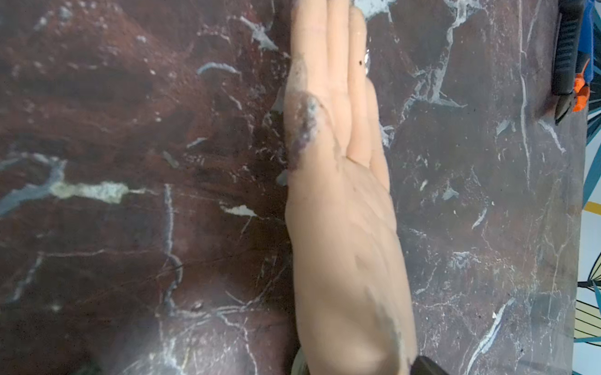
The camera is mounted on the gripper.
<question>Check if the surface at 105,129 is closer to camera than the surface at 531,153.</question>
<answer>Yes</answer>
<question>Which of these two is further from the camera: the surface at 179,228, the surface at 425,83?</question>
<answer>The surface at 425,83</answer>
<question>Please verify whether the lens is less than 200 mm from the surface at 121,109.</question>
<answer>Yes</answer>
<question>Range to the surface at 70,361? A rough figure will do.</question>
<answer>Approximately 83 mm</answer>
<question>how far the surface at 58,318 from the surface at 425,83
A rough figure will do.</question>
<answer>Approximately 228 mm</answer>
